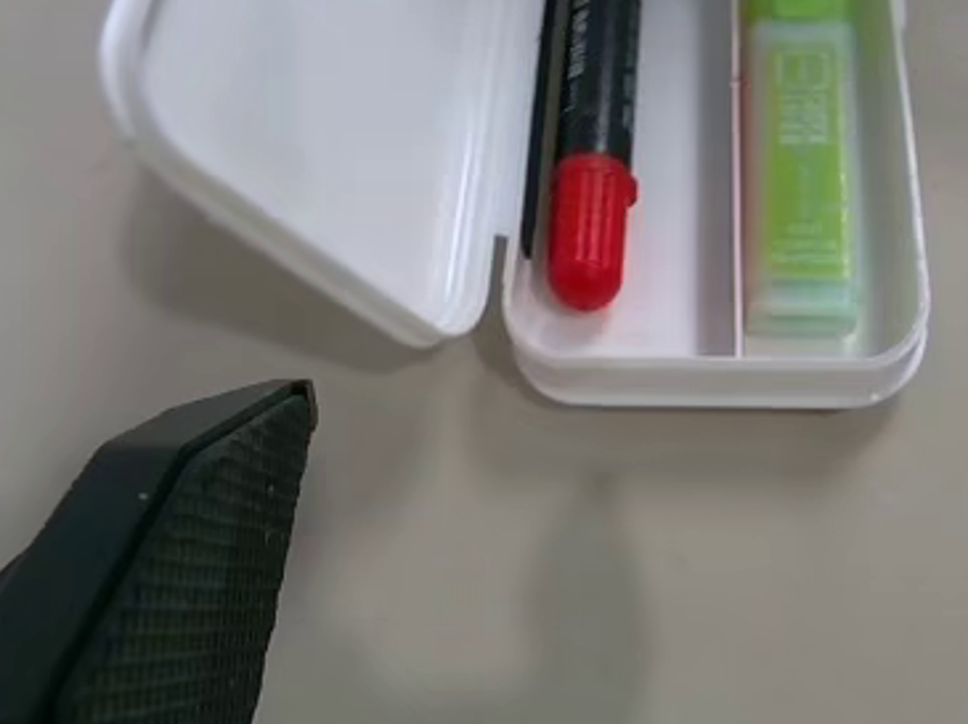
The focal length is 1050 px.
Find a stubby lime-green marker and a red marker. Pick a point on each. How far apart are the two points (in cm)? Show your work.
Stubby lime-green marker: pixel (799, 157), depth ≈ 23.4 cm
Red marker: pixel (592, 186), depth ≈ 22.8 cm
Offset in the image plane ≈ 4.7 cm
Depth offset = 23.4 - 22.8 = 0.6 cm
Distance = sqrt(offset in the image plane^2 + depth offset^2) = sqrt(4.7^2 + 0.6^2) = 4.7 cm
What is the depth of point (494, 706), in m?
0.191
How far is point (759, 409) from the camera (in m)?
0.214
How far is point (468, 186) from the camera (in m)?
0.226
